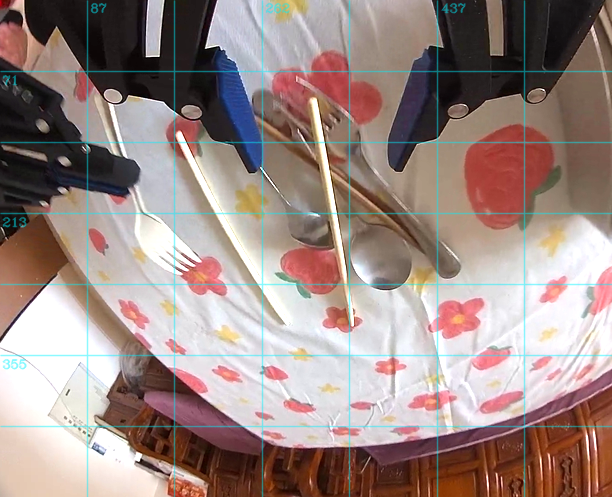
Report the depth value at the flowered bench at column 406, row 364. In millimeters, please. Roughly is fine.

280

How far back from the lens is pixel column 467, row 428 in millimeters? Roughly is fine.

382

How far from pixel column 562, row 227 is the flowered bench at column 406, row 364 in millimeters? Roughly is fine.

214

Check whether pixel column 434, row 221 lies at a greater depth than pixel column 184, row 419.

no

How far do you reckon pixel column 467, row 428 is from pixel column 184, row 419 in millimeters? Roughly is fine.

967

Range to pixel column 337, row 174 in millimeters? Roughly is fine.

178

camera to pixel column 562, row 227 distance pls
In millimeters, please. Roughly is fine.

160

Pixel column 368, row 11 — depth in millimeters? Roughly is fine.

116

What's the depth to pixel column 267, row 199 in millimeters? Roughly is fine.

198

